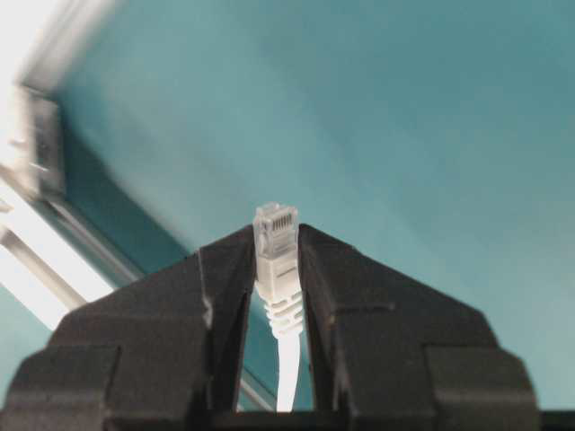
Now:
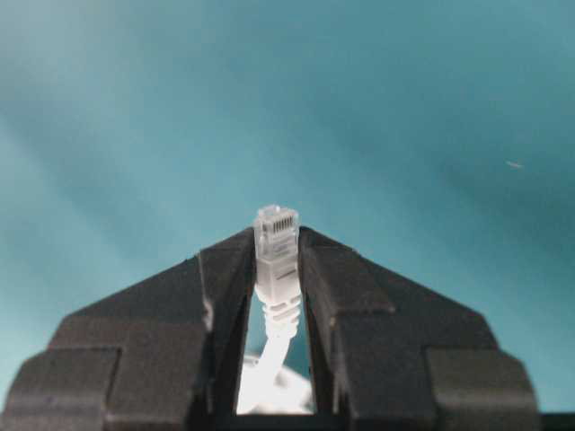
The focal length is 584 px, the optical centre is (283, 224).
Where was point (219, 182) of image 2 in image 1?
out of view
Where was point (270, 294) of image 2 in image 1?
moved
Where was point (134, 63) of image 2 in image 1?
out of view
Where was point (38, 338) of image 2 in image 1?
out of view
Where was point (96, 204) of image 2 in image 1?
out of view
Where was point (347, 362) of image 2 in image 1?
on the gripper
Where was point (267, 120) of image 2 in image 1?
out of view
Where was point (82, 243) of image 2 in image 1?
out of view
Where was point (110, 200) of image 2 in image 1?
out of view
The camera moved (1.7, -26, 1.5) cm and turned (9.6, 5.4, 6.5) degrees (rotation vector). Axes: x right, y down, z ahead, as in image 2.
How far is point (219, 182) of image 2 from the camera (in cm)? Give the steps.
Same point in image 1: out of view, so can't triangulate
Depth: about 24.5 cm
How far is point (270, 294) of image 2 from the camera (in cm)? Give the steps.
Same point in image 1: it moved, so can't triangulate
Depth: about 16.1 cm
